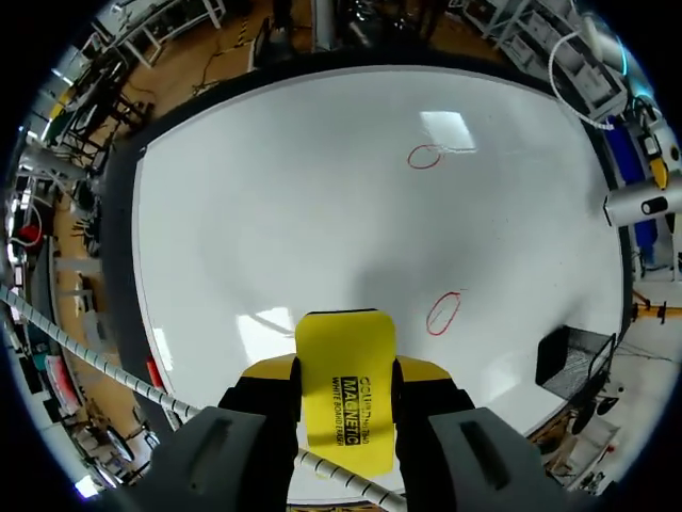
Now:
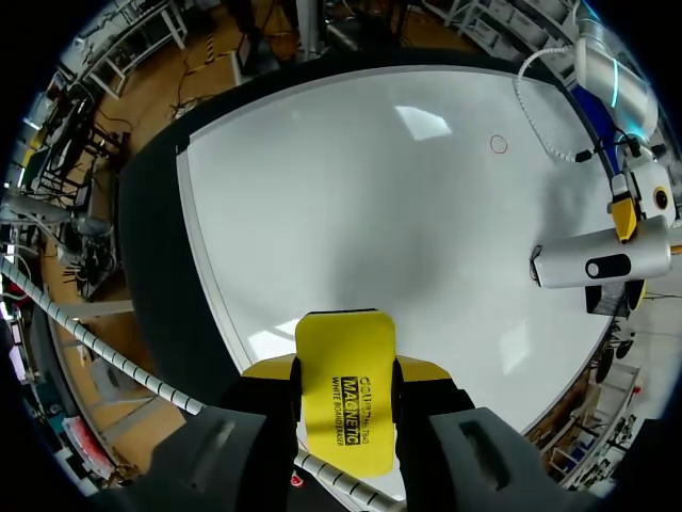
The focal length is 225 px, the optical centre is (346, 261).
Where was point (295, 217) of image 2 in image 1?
[185, 226]
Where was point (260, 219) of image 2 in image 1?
[167, 224]
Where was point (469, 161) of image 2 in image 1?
[363, 177]
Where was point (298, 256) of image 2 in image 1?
[182, 258]
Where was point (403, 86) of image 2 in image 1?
[319, 94]
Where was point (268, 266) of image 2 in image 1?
[165, 261]
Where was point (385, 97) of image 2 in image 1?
[291, 108]
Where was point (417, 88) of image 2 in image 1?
[335, 93]
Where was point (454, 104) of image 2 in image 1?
[377, 108]
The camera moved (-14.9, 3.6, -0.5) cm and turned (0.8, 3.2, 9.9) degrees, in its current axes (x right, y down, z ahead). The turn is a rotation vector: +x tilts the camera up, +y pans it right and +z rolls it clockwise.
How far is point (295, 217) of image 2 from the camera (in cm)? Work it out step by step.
Match in image 1: (185, 226)
Lens distortion: too large to triangulate
Depth by eye ≈ 19.7 cm
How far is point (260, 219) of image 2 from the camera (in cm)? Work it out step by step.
Match in image 1: (167, 224)
Lens distortion: too large to triangulate
Depth by eye ≈ 19.5 cm
